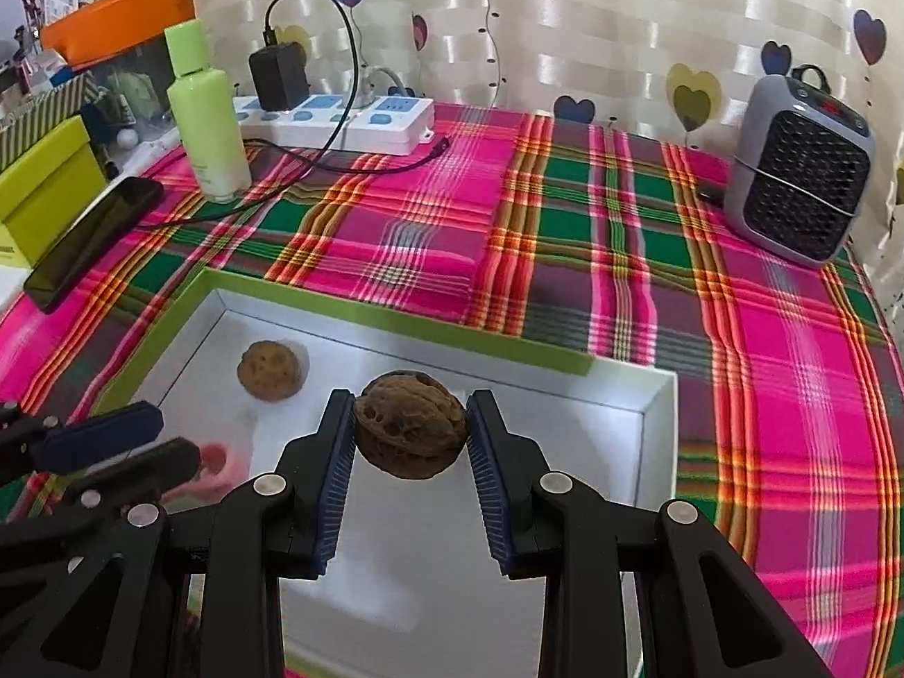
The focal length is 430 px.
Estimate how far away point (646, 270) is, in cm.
23.6
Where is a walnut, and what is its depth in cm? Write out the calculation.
Pixel: (411, 427)
Edges: (356, 425), (467, 425)
Size in pixels = 467 − 356 = 111 px
True size ≈ 2.9 cm
Depth = focal length × true size / size in pixels = 430 × 2.9 / 111 = 11.2 cm
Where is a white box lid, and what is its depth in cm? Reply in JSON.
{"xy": [656, 441], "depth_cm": 14.7}
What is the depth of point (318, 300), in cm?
19.9
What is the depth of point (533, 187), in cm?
30.7
